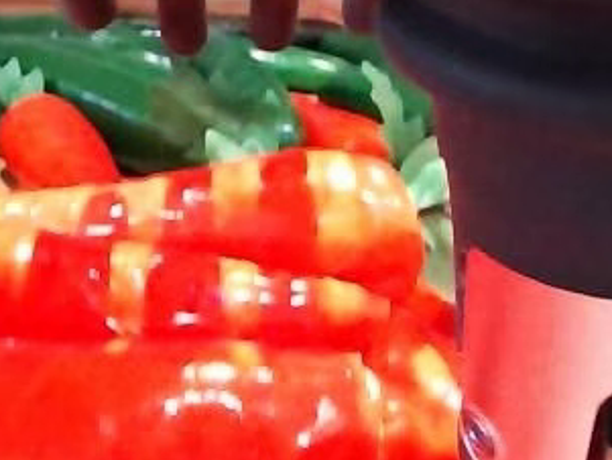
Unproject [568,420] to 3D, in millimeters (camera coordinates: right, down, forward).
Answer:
(30, 22, 77)

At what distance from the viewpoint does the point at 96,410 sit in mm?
102

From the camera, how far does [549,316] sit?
0.228 ft

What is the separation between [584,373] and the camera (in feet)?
0.237

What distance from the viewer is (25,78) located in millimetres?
292

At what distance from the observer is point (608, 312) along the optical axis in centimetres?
6.7

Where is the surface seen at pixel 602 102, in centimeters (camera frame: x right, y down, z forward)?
(2.5, -1.1, 5.4)

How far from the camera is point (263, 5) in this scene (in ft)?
0.539

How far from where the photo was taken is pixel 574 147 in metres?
0.057

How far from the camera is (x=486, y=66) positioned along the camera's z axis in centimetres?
5.7

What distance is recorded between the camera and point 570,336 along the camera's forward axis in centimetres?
7.0
